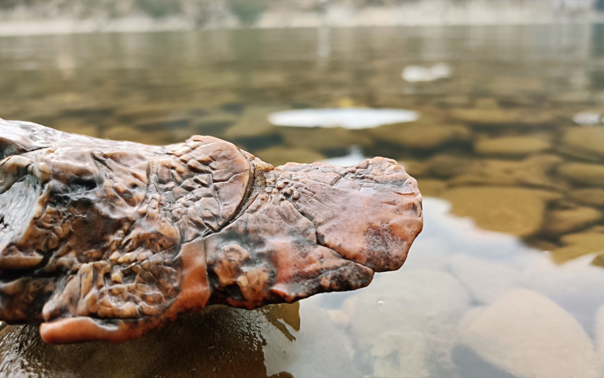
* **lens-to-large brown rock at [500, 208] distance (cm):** 87.7
